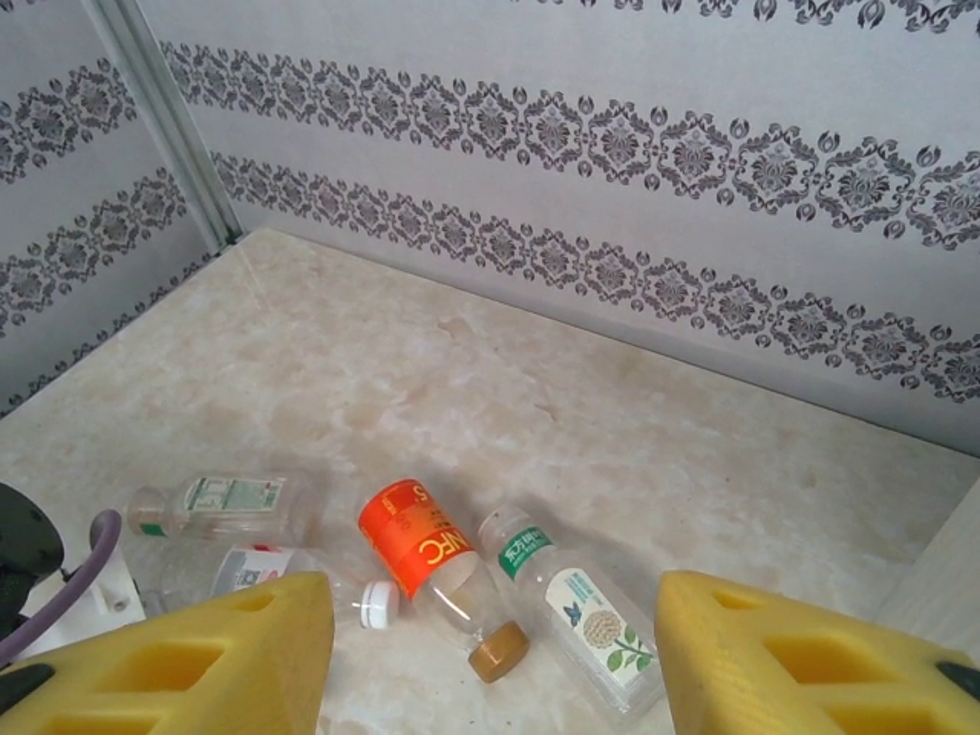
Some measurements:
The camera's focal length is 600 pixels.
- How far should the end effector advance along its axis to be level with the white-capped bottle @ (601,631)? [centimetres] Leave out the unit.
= 19.6
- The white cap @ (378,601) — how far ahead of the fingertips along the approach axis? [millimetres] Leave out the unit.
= 234
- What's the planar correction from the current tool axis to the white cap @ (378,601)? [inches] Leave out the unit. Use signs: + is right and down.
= [-3.0, 9.7]
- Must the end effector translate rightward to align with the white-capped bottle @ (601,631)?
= Yes
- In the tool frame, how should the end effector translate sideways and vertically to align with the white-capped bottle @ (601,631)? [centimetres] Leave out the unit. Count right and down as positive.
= [6.9, 23.3]
